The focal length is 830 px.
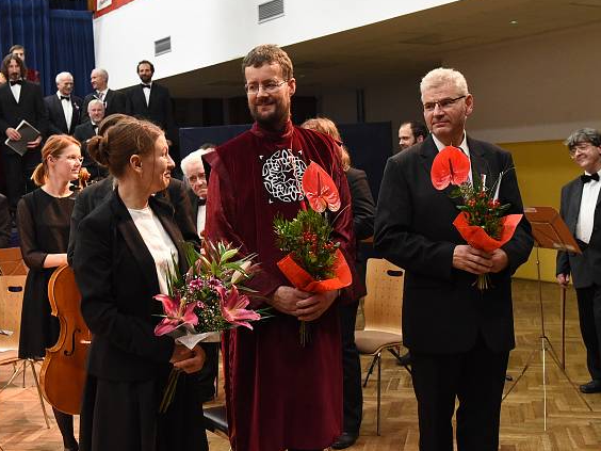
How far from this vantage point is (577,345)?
654cm

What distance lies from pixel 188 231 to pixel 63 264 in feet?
4.14

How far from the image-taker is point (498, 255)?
2.84 meters

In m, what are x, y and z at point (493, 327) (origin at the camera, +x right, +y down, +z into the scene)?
(0.67, 0.36, 2.92)

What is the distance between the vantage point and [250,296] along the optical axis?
8.27 feet

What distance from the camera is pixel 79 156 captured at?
400cm

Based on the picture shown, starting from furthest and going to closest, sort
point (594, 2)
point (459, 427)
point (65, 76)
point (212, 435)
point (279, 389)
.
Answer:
point (65, 76)
point (594, 2)
point (212, 435)
point (459, 427)
point (279, 389)

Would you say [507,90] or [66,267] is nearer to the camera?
[66,267]

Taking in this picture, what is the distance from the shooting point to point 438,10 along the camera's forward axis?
697 centimetres

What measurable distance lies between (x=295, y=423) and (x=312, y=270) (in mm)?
492

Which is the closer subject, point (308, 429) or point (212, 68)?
point (308, 429)

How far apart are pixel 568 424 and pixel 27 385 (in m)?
3.76

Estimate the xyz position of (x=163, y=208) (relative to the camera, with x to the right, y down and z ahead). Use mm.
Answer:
(-442, -55, 2654)

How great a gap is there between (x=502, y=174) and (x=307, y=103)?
11.9 metres

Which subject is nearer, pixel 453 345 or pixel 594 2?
pixel 453 345

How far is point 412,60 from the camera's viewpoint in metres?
10.6

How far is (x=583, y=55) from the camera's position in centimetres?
909

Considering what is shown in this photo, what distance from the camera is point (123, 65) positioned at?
38.7 feet

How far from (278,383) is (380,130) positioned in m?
7.49

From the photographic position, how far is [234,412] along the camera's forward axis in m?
2.57

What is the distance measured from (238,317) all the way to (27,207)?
2.14m

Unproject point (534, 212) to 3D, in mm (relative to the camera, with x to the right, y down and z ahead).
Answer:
(1302, -72, 4686)

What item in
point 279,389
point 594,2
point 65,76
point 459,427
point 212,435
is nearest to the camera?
point 279,389
